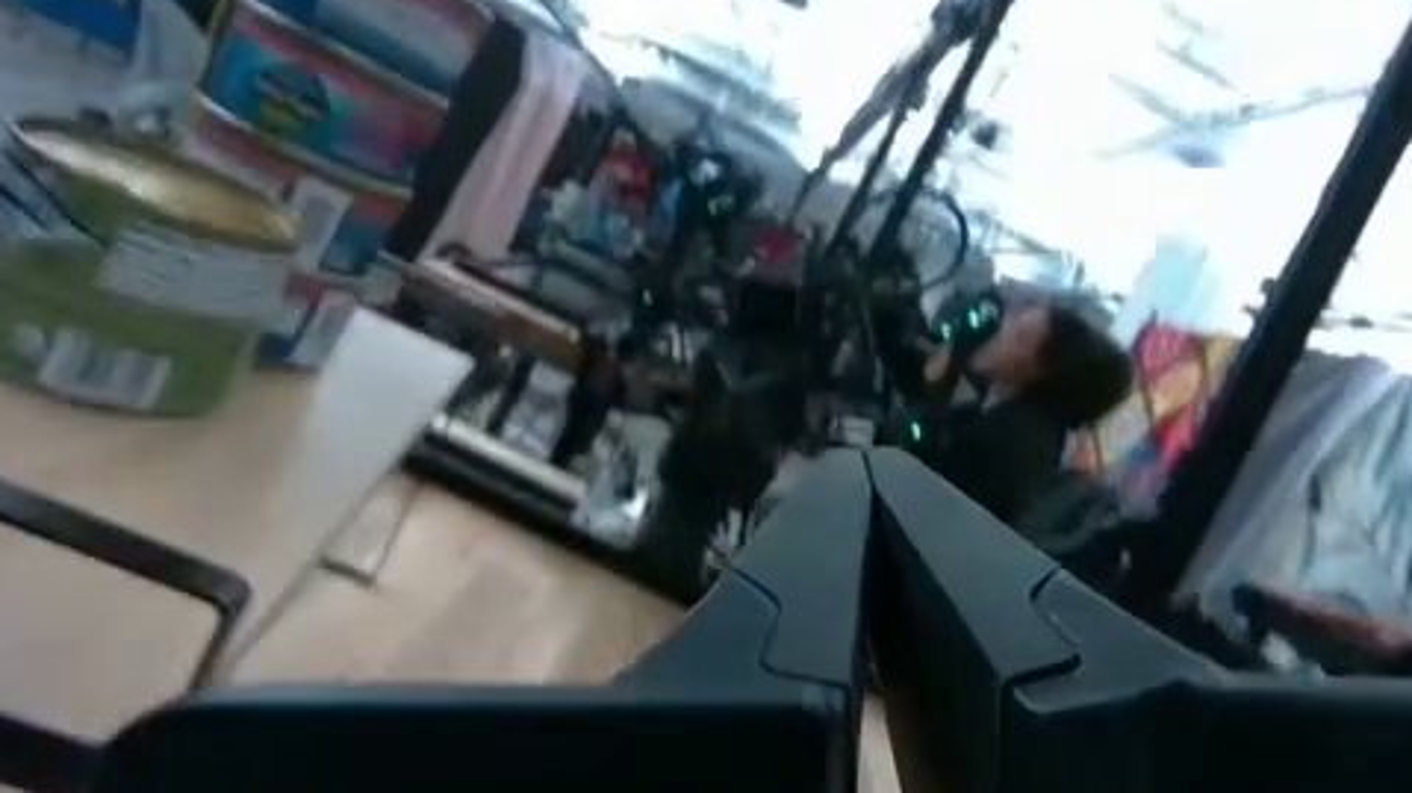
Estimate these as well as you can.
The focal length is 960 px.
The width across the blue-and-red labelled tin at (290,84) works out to 0.04 metres.
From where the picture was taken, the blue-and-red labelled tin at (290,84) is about 0.35 metres away.
